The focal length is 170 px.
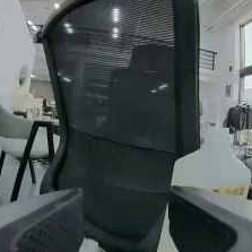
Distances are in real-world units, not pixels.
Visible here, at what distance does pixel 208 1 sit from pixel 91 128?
6689 mm

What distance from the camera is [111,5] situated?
0.254 metres

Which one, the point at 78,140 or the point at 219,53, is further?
the point at 219,53

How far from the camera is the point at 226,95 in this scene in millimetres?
5081

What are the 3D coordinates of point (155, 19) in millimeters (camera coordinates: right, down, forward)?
(46, -163, 231)

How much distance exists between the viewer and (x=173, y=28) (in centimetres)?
22.3

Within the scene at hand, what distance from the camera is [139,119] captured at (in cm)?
33.5

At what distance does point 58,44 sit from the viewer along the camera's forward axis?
1.353ft

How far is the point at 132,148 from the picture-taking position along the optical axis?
0.367 metres

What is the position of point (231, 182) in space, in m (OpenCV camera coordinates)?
(0.126, 0.071, 0.186)

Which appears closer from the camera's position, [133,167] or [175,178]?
[175,178]

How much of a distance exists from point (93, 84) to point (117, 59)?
0.331 ft

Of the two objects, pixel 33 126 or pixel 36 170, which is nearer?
pixel 33 126

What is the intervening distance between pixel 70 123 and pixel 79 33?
279 mm

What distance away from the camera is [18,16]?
2559mm

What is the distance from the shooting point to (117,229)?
1.153 feet

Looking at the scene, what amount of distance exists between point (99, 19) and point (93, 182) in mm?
389

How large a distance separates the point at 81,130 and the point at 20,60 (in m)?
3.590

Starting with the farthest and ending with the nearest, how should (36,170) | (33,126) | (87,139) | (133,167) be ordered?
(36,170)
(33,126)
(87,139)
(133,167)

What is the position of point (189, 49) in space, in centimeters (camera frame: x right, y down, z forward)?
(9.4, -11.2, 22.6)

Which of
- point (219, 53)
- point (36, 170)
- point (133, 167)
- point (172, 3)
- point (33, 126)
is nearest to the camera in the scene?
point (172, 3)

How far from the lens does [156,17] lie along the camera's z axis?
0.748 ft

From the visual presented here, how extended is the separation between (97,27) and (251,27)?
6.295 meters
